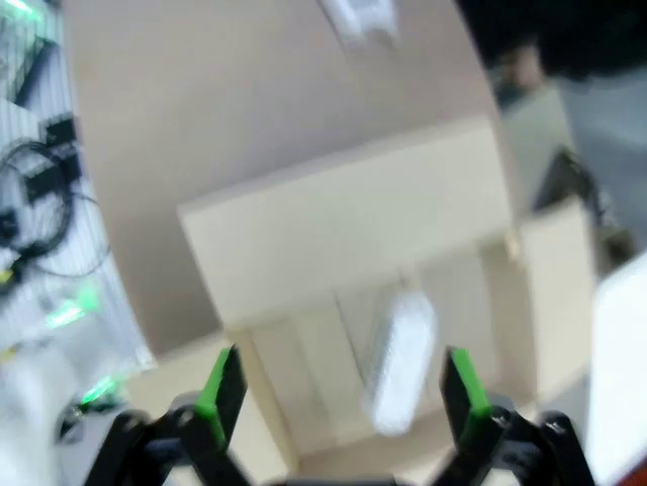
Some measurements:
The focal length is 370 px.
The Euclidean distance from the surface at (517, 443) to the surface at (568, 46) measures 65.0 centimetres.
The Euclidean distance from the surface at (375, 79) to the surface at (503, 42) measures 32.6 centimetres.
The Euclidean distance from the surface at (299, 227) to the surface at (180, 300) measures 22.0 centimetres.
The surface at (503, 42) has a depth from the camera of 55.3 centimetres.
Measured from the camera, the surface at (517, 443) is 8.7 centimetres away.
